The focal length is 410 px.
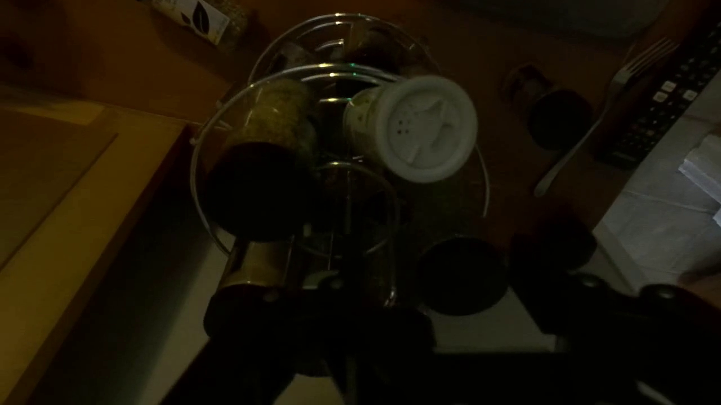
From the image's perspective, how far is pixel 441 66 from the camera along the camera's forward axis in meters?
0.377

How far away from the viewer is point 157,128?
1.271ft

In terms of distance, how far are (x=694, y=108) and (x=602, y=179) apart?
3.932 ft

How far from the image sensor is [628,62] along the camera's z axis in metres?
0.375

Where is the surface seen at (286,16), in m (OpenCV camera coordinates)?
(-0.065, -0.160, 0.350)

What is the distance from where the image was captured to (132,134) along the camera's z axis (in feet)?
1.216

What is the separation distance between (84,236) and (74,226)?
0.012 meters

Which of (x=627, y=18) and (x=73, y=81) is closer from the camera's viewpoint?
(x=627, y=18)

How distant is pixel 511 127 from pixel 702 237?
1.679 meters

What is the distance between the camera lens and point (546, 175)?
0.447 meters

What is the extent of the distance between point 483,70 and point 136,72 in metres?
0.318

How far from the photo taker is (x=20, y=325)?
0.740 ft

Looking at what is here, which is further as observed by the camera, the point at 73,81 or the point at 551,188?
the point at 551,188

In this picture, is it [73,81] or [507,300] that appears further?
[507,300]

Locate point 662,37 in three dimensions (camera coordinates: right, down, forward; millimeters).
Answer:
(260, -146, 360)

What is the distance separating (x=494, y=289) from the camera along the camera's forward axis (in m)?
0.203

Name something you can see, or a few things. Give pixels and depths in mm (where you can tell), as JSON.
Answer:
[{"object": "leaning white shaker", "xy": [417, 129], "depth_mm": 169}, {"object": "fork", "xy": [619, 82], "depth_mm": 386}, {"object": "remote", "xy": [664, 107], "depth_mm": 376}, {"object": "top shelf", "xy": [338, 66]}]

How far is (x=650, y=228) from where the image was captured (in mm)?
1579
